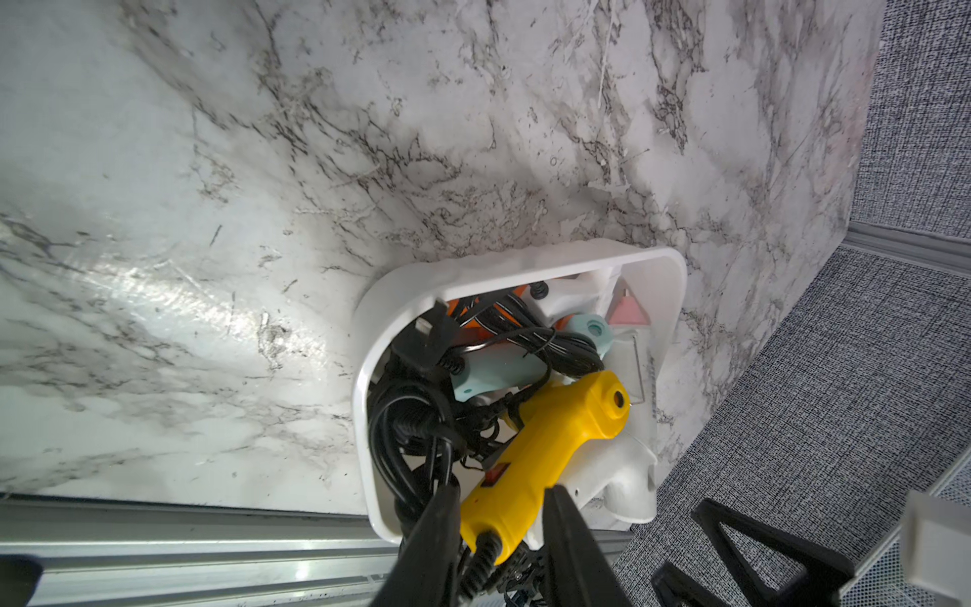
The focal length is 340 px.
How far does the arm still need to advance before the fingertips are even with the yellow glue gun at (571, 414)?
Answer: 72 millimeters
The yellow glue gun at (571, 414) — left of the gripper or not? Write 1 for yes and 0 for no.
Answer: 0
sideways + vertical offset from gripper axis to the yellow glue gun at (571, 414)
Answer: right: 39 millimeters, then down: 36 millimeters
